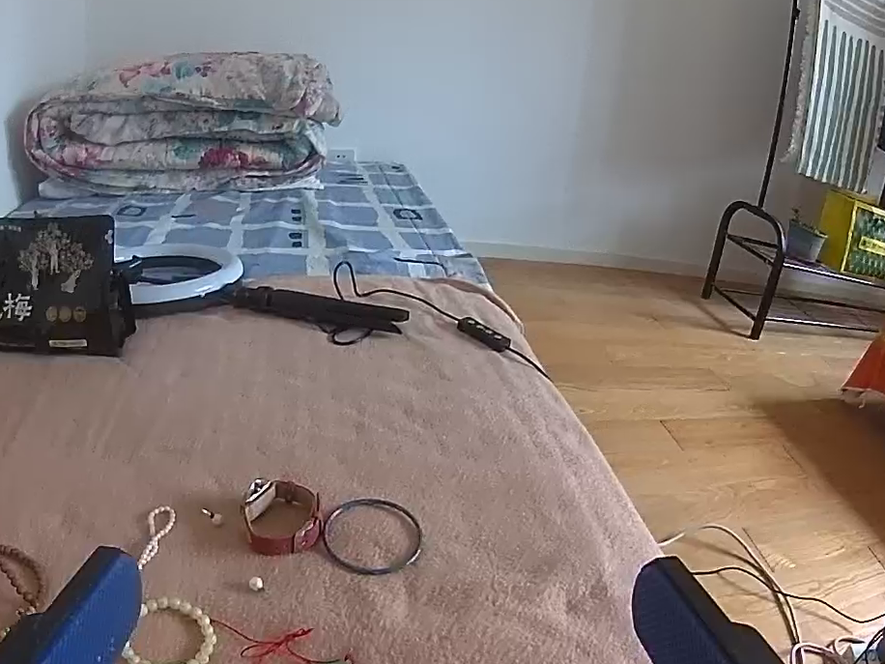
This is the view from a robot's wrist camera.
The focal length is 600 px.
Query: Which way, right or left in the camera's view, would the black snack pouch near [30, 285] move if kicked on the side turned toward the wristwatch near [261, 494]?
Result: Left
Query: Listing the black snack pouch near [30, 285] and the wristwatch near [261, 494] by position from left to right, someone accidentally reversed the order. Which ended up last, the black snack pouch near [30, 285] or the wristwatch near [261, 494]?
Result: The black snack pouch
